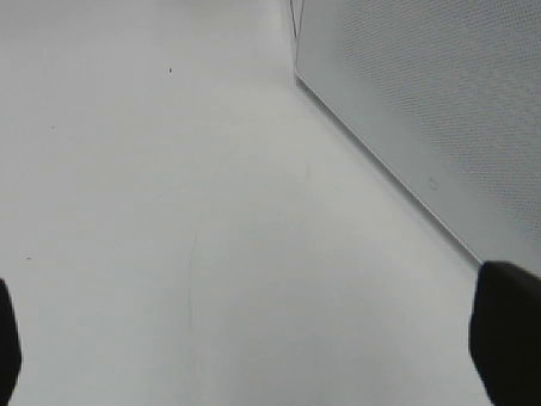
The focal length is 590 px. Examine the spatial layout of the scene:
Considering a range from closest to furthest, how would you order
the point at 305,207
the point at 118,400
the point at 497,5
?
1. the point at 497,5
2. the point at 118,400
3. the point at 305,207

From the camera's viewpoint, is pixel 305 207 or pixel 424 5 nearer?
pixel 424 5

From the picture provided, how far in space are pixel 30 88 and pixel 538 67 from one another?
0.429 m

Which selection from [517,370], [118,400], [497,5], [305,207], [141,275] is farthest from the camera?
[305,207]

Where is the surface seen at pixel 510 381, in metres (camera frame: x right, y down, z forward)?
(0.044, 0.033, 0.111)

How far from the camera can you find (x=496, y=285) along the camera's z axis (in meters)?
0.114

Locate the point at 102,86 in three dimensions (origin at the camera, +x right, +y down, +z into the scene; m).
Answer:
(-0.159, -0.110, 0.552)

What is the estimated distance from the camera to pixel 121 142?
507 millimetres

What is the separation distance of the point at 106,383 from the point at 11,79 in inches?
12.82

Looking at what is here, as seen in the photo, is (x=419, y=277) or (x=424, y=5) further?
(x=419, y=277)

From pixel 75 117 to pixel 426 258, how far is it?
1.062 ft

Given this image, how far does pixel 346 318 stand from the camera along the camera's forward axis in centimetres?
41.2

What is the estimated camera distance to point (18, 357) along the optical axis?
12.2cm

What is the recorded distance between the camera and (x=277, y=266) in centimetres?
43.5

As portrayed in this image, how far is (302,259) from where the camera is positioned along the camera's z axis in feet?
1.444

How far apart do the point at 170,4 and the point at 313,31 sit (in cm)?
21.2

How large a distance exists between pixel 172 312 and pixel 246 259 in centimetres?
6.8

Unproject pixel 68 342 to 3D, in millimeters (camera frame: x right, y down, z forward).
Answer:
(-135, 93, 389)

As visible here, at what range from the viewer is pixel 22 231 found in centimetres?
44.4

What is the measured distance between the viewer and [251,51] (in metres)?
0.594

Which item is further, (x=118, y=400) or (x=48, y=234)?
(x=48, y=234)

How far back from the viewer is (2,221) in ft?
1.472

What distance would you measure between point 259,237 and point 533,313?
353 millimetres
